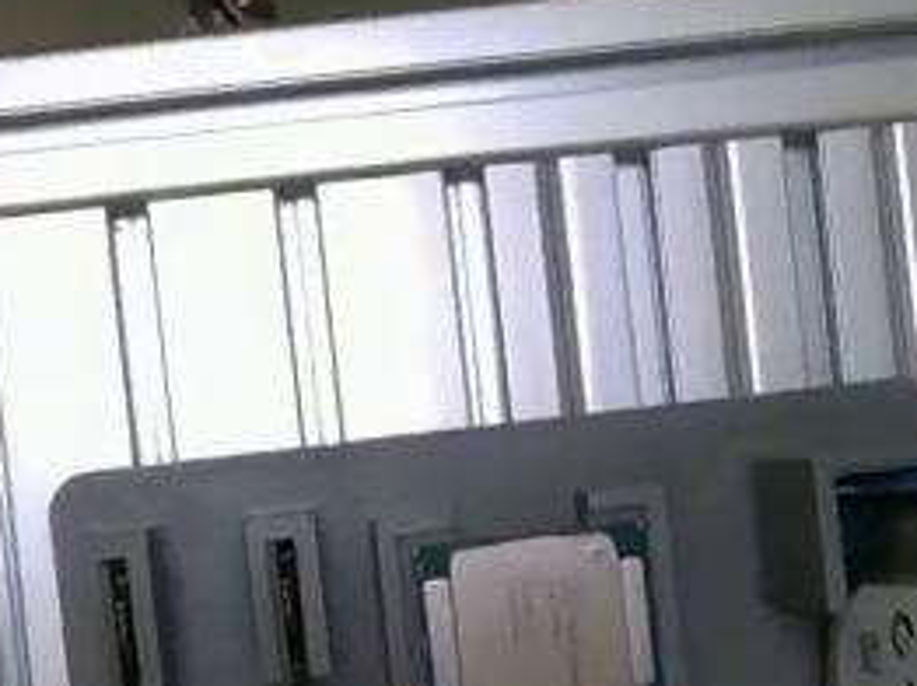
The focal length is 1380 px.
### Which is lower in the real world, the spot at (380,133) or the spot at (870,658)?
The spot at (380,133) is lower.

